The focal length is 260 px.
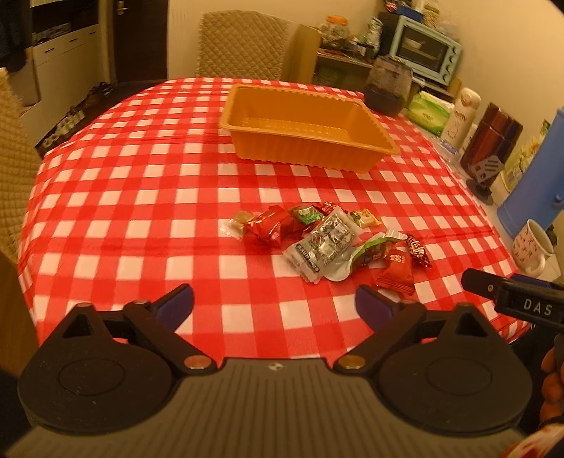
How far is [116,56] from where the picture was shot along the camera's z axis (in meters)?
2.266

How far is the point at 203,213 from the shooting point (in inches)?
12.24

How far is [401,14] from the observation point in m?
0.902

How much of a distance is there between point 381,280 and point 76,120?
2.697 m

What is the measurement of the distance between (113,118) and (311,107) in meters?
0.425

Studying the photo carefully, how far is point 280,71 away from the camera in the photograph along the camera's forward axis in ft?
3.843

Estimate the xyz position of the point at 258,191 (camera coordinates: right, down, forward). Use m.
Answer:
(-0.021, -0.041, 0.352)

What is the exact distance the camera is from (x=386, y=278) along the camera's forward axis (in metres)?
0.263

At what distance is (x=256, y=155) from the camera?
0.384 meters

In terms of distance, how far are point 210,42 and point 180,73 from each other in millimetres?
389

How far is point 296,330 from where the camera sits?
0.749 feet

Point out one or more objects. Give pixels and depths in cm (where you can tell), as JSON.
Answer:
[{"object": "tray", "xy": [302, 128]}, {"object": "bench", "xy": [140, 197], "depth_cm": 31.3}]

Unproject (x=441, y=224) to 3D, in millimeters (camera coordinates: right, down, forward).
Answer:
(270, 4, 364)

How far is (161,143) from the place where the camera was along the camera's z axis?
0.399 metres

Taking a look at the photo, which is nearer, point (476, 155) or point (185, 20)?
point (476, 155)

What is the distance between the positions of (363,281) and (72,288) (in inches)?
12.55

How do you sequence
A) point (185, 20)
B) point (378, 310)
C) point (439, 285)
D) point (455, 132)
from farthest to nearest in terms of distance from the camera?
1. point (185, 20)
2. point (455, 132)
3. point (439, 285)
4. point (378, 310)

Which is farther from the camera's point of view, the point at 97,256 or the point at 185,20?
the point at 185,20
